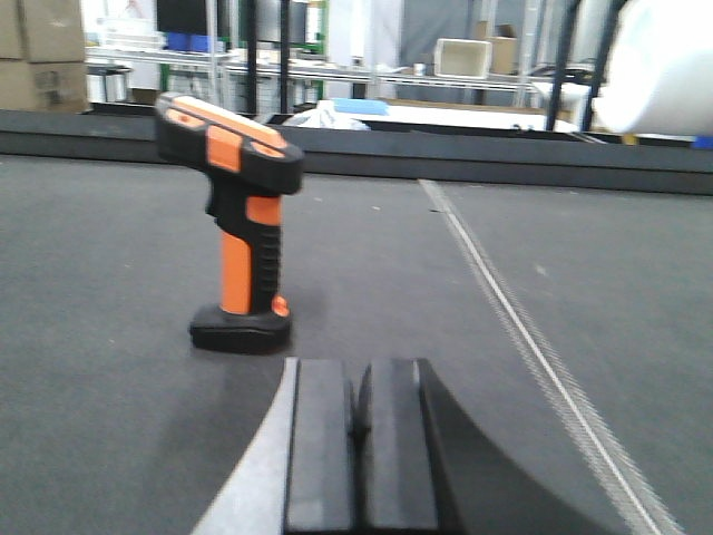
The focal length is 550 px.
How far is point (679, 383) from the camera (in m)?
0.43
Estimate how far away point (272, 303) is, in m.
0.45
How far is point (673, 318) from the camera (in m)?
0.54
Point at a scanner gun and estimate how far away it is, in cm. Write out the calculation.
Pixel: (233, 223)
Endpoints: (229, 112), (229, 351)
Size in pixels = 351 - 112 = 239 px
Actual size: about 18.0 cm
Depth = focal length * actual size / size in pixels = 550 * 18.0 / 239 = 41.4 cm
